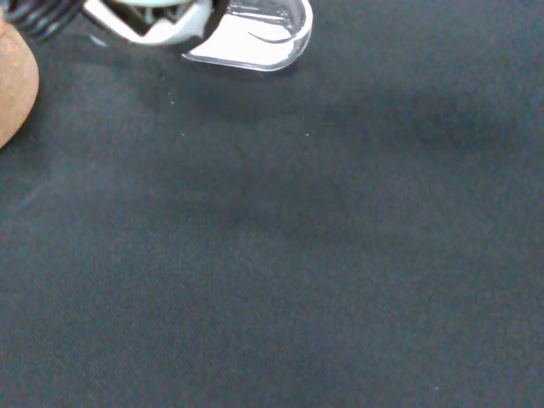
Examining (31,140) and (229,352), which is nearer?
(229,352)

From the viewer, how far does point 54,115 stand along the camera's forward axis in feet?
0.658

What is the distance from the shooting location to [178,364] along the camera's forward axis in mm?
154

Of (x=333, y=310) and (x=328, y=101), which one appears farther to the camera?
(x=328, y=101)

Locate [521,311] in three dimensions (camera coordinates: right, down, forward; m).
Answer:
(0.073, 0.032, 0.155)

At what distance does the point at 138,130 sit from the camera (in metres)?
0.195

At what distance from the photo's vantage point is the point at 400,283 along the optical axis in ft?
0.529

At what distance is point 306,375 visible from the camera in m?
0.150

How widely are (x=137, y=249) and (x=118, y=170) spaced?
33 millimetres

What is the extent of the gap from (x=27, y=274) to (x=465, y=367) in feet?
0.453

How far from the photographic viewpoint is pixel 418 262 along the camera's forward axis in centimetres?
16.4

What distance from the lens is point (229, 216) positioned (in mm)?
176

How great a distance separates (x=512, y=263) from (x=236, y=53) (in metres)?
0.125

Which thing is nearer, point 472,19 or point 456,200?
point 456,200

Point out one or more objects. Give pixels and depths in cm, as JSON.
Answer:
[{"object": "weighing funnel", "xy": [257, 36], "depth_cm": 20.4}]

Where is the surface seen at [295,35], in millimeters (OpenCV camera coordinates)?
(8, -65, 198)

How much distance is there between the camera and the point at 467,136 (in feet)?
0.606

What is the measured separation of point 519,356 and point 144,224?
12.3 cm
